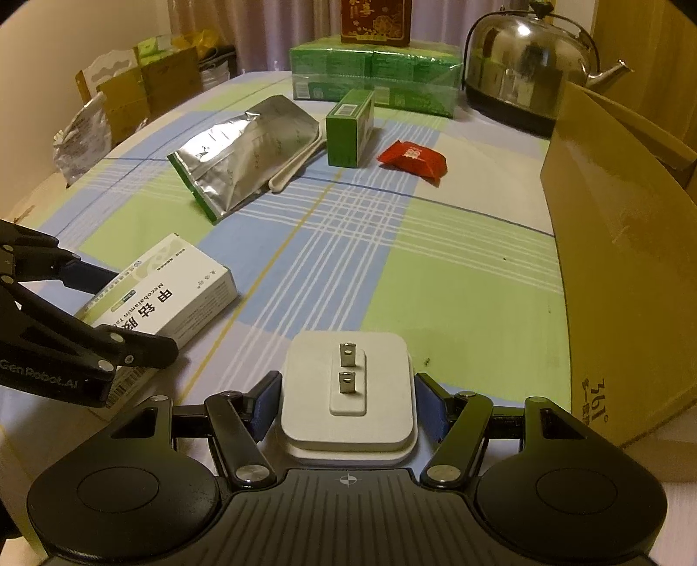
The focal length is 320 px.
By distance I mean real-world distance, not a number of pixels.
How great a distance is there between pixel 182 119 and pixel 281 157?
1.048 ft

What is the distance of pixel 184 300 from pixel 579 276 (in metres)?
0.254

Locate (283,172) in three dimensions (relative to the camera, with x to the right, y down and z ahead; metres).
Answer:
(-0.060, -0.125, 0.293)

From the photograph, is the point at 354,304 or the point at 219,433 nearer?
the point at 219,433

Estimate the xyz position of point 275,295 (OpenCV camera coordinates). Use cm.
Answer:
(-4.6, -0.4, 20.8)

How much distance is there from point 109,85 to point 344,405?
139.6 cm

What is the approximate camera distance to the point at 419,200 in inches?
10.91

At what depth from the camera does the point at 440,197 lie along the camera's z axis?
0.925 ft

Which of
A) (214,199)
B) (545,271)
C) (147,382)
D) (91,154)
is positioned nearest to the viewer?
(147,382)

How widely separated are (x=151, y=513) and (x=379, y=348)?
0.106m

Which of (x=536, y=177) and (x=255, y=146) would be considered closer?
(x=255, y=146)

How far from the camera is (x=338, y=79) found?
0.416 m

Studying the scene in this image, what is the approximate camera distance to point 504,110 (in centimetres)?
40.9

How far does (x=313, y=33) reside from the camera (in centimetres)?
108.7

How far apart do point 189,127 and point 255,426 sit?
1.625 ft

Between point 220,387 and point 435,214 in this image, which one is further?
point 435,214

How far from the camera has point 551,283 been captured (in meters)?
0.216

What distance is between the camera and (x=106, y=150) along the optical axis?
842mm

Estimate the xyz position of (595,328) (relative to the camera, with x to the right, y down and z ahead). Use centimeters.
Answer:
(14.4, 1.5, 14.8)

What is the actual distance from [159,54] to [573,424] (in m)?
1.627

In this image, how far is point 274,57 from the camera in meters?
1.215

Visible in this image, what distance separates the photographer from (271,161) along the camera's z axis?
0.937ft

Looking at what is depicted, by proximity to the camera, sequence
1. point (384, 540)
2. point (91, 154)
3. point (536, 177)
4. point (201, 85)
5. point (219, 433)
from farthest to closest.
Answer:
point (201, 85) → point (91, 154) → point (536, 177) → point (219, 433) → point (384, 540)
